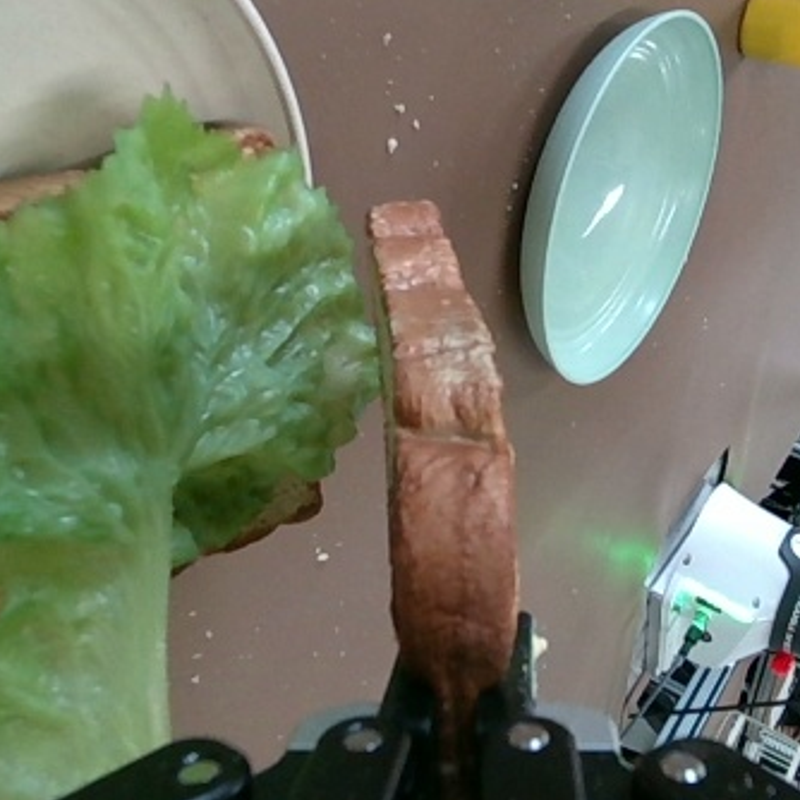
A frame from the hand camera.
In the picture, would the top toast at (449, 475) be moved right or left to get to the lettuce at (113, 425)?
left
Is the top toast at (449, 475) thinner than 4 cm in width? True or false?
true
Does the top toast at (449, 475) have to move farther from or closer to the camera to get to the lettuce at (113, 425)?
farther
